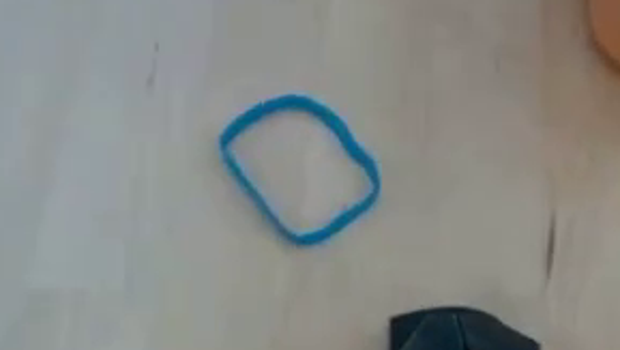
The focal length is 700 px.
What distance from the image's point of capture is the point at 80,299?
0.243 meters

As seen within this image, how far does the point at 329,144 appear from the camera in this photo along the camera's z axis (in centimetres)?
27.4

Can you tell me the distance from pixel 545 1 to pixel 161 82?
172 millimetres

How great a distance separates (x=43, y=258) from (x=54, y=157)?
3.9cm

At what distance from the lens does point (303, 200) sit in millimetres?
263

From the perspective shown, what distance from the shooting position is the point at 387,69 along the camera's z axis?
29.0 centimetres

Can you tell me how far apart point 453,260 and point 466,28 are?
106mm

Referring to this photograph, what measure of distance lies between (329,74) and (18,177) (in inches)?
4.86

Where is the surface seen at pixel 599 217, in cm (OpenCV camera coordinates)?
(11.5, 1.7, 26.6)

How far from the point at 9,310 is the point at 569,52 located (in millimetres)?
244

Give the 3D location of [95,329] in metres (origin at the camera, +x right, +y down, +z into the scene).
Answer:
(-0.072, 0.053, 0.239)

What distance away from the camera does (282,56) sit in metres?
0.289

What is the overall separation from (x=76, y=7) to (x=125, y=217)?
9.4 centimetres

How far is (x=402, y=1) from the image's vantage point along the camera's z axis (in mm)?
305

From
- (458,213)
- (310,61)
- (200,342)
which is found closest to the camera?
(200,342)

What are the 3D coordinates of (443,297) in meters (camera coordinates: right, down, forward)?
(0.049, 0.045, 0.249)

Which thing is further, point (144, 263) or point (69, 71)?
point (69, 71)

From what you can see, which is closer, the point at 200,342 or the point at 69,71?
the point at 200,342

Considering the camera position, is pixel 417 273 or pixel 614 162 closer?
pixel 417 273

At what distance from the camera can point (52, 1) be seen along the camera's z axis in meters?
0.294

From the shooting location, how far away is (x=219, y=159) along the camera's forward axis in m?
0.268

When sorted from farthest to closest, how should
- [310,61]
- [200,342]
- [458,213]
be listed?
[310,61]
[458,213]
[200,342]

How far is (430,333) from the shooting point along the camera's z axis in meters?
0.094
